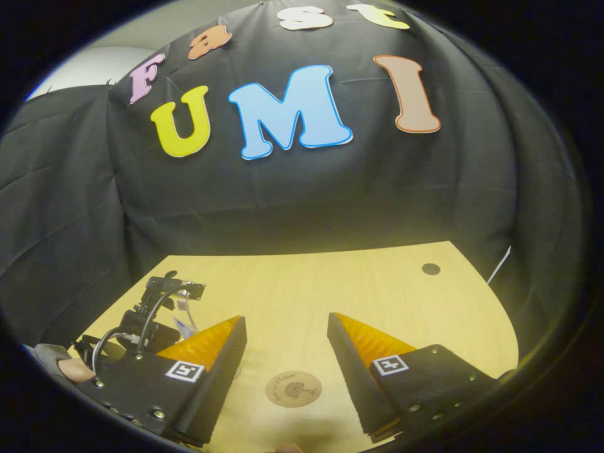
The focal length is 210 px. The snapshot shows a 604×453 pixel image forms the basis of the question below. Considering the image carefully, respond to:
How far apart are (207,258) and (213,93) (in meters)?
0.72

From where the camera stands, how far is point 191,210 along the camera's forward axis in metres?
0.74

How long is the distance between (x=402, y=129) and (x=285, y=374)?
665 mm

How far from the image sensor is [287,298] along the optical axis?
457 mm

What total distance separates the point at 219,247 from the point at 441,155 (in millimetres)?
887

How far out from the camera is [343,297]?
43.7 cm

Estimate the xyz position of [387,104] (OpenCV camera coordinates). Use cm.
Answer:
(23.6, -36.3, 40.7)

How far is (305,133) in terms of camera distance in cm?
51.9

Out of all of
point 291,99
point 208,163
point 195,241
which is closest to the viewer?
point 291,99

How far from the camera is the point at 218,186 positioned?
0.69 m

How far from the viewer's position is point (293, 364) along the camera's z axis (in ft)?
0.89

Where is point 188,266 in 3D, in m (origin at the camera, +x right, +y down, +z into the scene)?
(-0.420, 0.168, 0.656)

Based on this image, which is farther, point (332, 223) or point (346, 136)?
point (332, 223)

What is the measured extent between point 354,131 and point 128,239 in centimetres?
117.3

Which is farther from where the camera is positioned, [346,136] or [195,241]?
[195,241]

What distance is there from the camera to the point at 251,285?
523 millimetres

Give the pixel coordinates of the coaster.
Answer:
[293, 389]

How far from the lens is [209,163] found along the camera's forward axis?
0.66m
